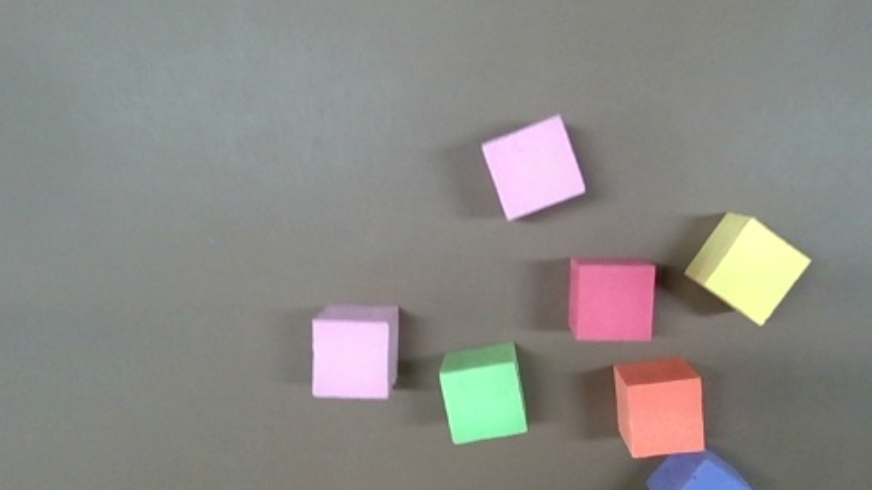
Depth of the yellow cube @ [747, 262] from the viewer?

0.540 metres from the camera.

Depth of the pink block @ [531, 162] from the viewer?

0.522 metres from the camera.

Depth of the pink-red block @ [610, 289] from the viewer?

0.540 metres from the camera.

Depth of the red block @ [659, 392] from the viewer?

0.556 metres from the camera.

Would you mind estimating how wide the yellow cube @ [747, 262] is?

About 0.075 metres, judging by the image.

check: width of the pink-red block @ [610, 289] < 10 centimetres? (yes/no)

Yes

